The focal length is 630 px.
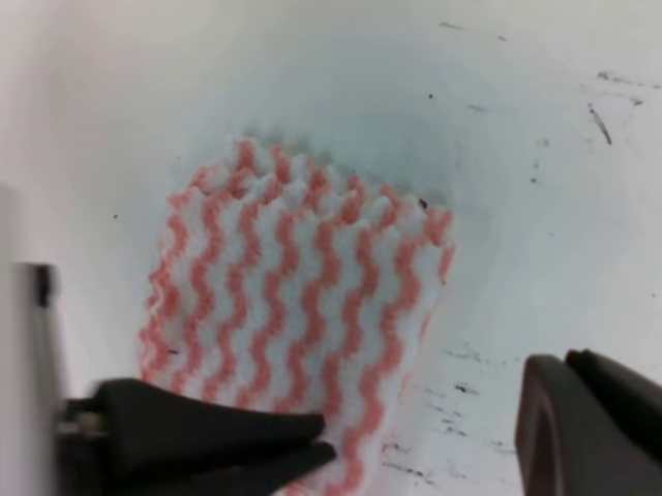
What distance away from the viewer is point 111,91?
254 mm

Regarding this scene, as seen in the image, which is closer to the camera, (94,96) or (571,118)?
(571,118)

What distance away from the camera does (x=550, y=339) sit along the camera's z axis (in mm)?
206

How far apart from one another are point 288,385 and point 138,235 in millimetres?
105

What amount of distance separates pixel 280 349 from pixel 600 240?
0.107 metres

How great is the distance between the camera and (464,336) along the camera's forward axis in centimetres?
21.4

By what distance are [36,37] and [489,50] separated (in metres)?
0.185

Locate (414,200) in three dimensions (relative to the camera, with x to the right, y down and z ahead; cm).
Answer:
(3.2, -2.2, 21.5)

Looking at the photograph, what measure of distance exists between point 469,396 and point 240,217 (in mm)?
99

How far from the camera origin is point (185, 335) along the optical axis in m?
0.190

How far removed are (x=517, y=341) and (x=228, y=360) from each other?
0.095 m

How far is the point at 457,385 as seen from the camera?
215 millimetres

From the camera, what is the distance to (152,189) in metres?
0.248

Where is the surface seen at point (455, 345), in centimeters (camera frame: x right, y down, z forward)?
(4.6, 2.7, 21.5)

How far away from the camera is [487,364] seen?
212mm

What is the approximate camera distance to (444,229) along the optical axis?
21.0 centimetres

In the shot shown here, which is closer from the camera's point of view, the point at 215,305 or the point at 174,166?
the point at 215,305

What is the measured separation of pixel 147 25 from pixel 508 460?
20.9cm

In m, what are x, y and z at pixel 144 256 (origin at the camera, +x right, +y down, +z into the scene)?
(-0.069, -0.004, 0.249)

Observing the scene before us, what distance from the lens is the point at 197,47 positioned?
0.797 feet

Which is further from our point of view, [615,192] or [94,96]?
[94,96]
